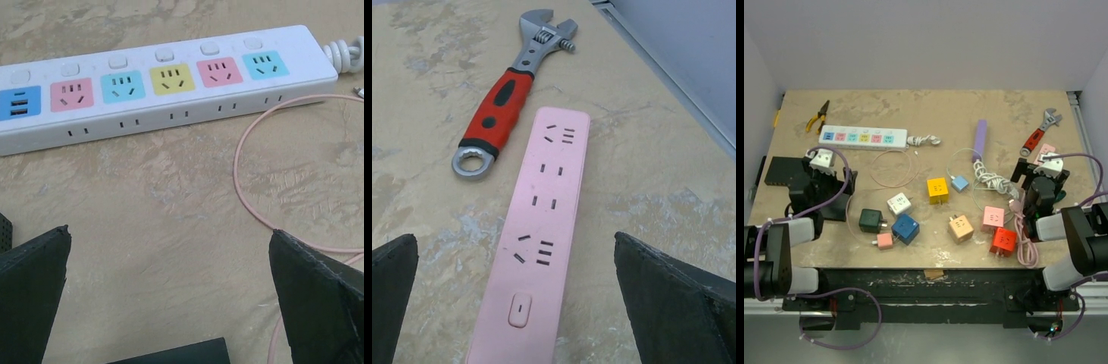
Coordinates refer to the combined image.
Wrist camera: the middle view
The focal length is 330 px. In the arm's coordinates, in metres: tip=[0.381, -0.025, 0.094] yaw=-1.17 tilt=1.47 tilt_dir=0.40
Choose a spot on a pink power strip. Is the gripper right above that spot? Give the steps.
Pink power strip: at (548, 190)
Where the gripper would land: (519, 285)
Error right in the image ≈ 0.019 m
Error up in the image ≈ 0.066 m
Image right, in the arm's axes = (cos(yaw), sin(yaw)) = (cos(-1.17), sin(-1.17)) = (0.390, -0.921)
Image up, in the arm's axes = (-sin(yaw), cos(yaw)) = (0.921, 0.390)
Move = error right * image right + error up * image up = 0.019 * (0.390, -0.921) + 0.066 * (0.921, 0.390) = (0.068, 0.008) m
New position = tip + move = (0.381, -0.025) + (0.068, 0.008) = (0.449, -0.017) m
Length of the move = sqrt(0.068^2 + 0.008^2) = 0.068 m
Lined up (within 0.02 m)? 0.068 >= 0.02, so no
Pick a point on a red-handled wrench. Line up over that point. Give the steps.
Red-handled wrench: at (506, 102)
Where the gripper would land: (519, 285)
Error right in the image ≈ -0.012 m
Error up in the image ≈ 0.167 m
Image right, in the arm's axes = (cos(yaw), sin(yaw)) = (cos(-1.17), sin(-1.17)) = (0.390, -0.921)
Image up, in the arm's axes = (-sin(yaw), cos(yaw)) = (0.921, 0.390)
Move = error right * image right + error up * image up = -0.012 * (0.390, -0.921) + 0.167 * (0.921, 0.390) = (0.149, 0.076) m
New position = tip + move = (0.381, -0.025) + (0.149, 0.076) = (0.530, 0.051) m
Length of the move = sqrt(0.149^2 + 0.076^2) = 0.167 m
Lined up to begin with (within 0.02 m)? 0.167 >= 0.02, so no
